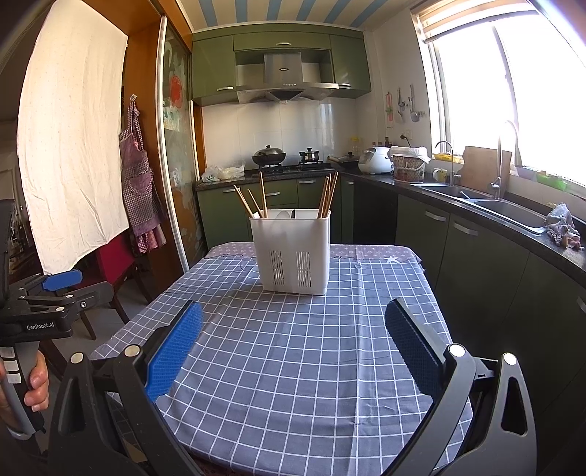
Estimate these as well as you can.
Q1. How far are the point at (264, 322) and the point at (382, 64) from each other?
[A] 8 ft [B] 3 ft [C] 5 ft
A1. A

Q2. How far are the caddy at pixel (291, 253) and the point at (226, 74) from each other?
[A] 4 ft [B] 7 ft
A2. B

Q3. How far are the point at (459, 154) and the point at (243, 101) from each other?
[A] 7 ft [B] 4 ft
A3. A

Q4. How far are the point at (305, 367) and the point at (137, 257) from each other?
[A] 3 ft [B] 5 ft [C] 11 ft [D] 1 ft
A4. B

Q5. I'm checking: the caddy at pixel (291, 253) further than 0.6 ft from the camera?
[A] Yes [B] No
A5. A

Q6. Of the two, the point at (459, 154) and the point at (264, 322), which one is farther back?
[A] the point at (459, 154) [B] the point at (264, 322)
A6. A

